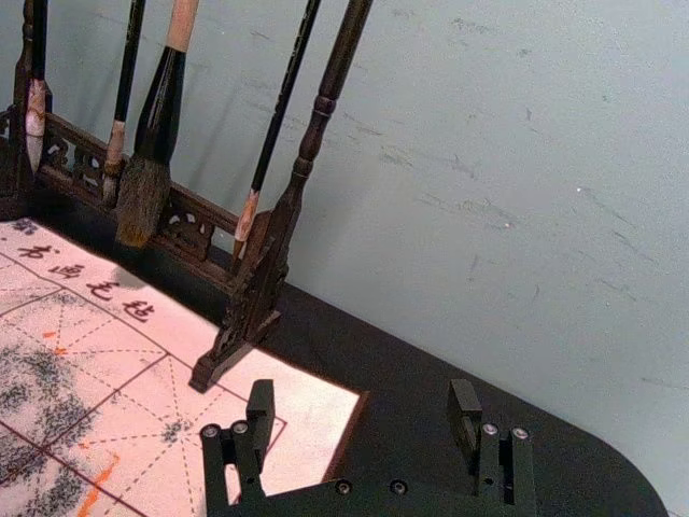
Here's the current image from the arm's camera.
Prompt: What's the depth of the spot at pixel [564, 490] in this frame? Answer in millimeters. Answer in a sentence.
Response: I'd say 327 mm.

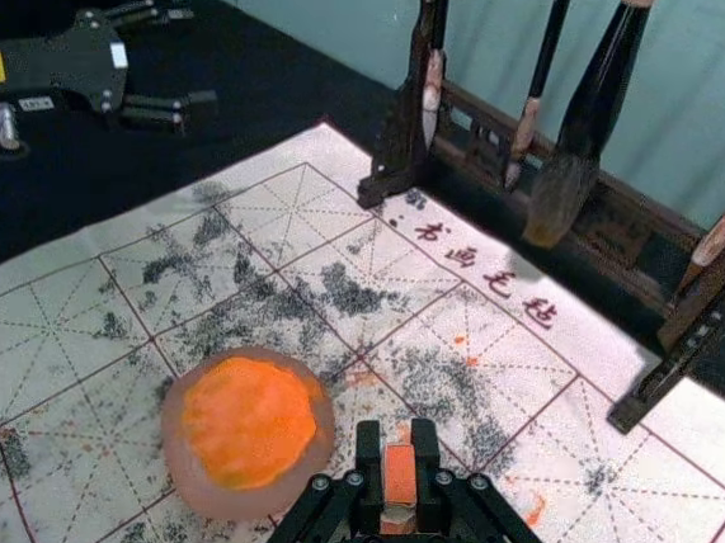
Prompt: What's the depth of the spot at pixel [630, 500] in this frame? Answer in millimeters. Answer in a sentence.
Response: I'd say 261 mm.

